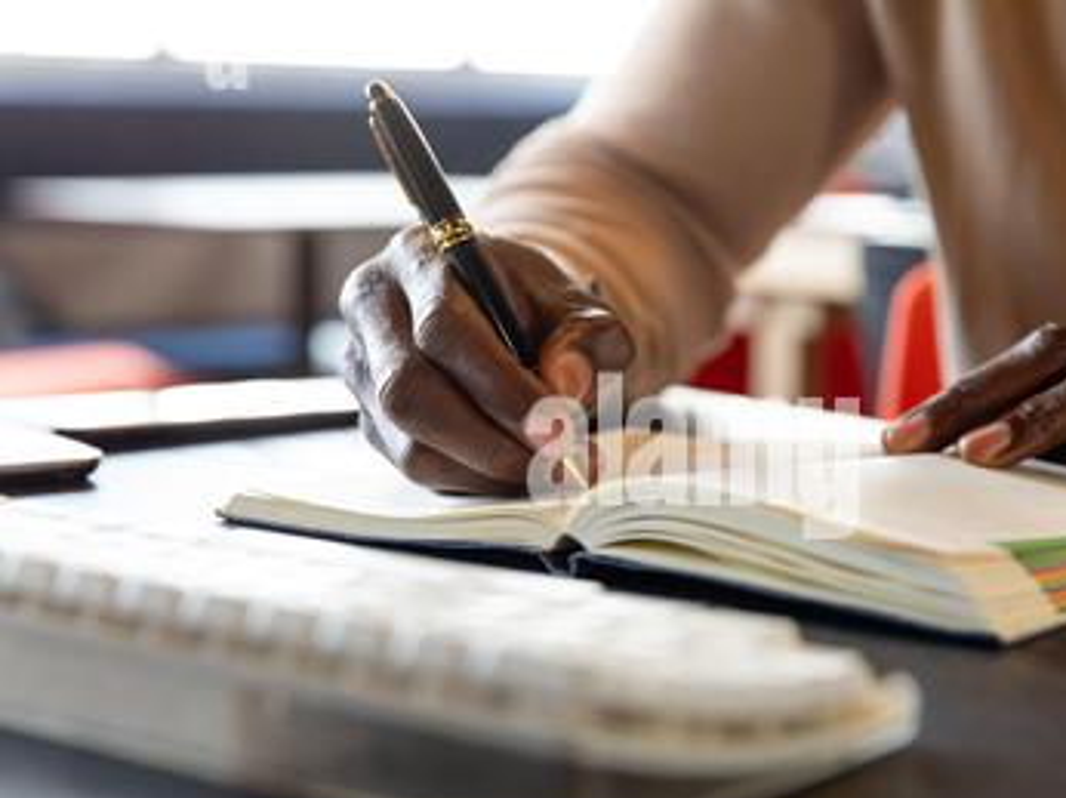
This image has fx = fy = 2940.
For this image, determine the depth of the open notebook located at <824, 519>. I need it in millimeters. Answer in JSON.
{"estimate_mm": 669}
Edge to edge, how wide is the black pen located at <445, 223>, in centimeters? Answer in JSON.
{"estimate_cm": 1.1}
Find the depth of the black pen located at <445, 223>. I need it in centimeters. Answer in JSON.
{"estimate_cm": 82.9}
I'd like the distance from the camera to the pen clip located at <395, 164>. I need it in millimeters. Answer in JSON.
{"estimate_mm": 836}
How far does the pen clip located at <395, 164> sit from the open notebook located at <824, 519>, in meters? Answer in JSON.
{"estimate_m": 0.226}
